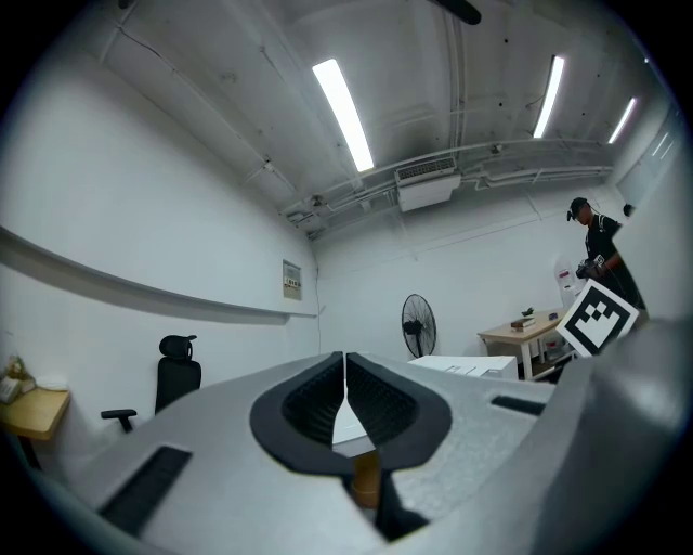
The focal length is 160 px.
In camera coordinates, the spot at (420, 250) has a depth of 265 centimeters.
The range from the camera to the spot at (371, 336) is 256 centimeters.
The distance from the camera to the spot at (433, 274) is 248 centimeters.
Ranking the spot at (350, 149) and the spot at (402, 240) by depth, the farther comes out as the spot at (402, 240).
